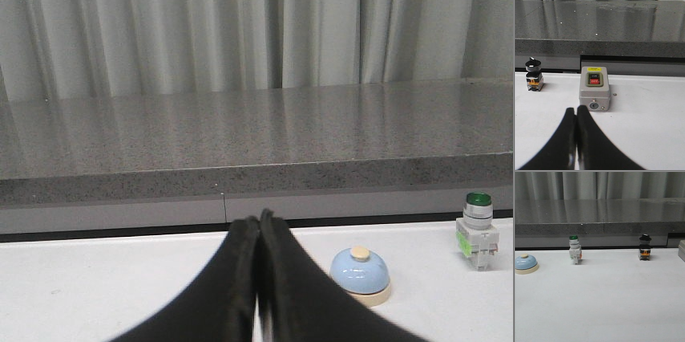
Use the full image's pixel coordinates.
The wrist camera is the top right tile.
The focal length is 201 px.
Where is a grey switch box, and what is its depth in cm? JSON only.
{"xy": [595, 87], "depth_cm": 38.4}
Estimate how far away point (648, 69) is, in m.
0.516
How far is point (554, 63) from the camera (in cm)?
53.9
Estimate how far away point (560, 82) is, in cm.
50.2
